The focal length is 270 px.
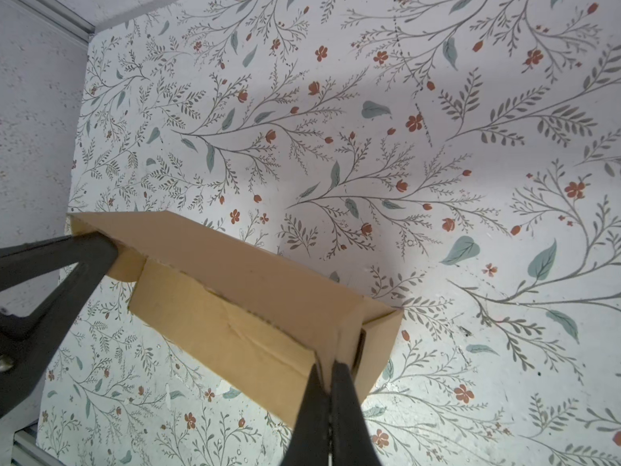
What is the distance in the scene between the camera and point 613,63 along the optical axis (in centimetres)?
19.4

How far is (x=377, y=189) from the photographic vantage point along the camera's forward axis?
10.71 inches

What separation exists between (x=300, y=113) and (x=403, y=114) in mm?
122

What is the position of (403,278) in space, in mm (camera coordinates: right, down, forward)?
(92, 41, 254)

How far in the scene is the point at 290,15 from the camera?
339 mm

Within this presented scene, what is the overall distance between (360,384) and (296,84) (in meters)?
0.310

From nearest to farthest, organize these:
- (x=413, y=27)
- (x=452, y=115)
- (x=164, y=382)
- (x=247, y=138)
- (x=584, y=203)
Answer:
(x=584, y=203) < (x=452, y=115) < (x=413, y=27) < (x=247, y=138) < (x=164, y=382)

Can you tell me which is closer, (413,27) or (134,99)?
(413,27)

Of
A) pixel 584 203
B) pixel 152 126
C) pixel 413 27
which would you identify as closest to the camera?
pixel 584 203

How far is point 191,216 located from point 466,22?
0.385 m

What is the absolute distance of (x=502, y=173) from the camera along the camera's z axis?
0.223m

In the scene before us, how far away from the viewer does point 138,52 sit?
471mm

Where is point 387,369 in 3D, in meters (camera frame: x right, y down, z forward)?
(0.075, 0.123, 0.255)

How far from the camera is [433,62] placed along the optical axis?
0.256 metres

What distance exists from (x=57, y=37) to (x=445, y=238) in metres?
0.786

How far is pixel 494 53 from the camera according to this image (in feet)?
0.763

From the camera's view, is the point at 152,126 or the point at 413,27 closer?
the point at 413,27

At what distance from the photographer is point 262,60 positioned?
1.157 ft

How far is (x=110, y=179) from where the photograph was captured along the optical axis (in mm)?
477

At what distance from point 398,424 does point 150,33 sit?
2.066 ft

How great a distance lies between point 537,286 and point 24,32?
0.859 m

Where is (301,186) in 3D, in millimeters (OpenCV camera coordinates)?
(-9, -51, 312)

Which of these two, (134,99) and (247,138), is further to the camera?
(134,99)
